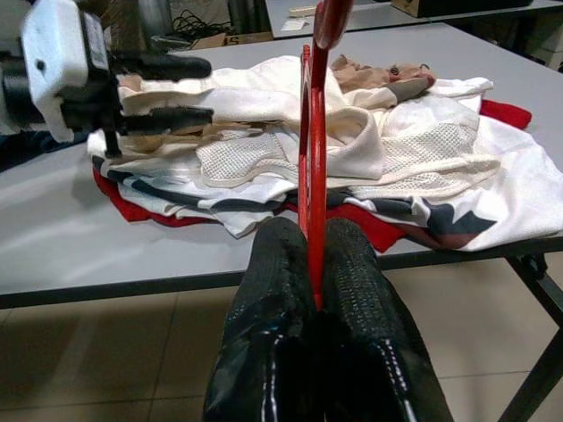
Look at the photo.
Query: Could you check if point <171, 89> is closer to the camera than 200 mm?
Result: no
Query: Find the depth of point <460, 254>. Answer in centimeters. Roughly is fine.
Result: 26 cm
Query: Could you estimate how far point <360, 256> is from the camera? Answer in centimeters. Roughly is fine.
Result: 7 cm
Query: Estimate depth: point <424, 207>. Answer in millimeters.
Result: 249 mm
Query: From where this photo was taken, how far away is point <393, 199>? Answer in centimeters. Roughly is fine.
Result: 27 cm
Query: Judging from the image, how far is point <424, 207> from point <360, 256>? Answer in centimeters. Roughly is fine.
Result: 20 cm
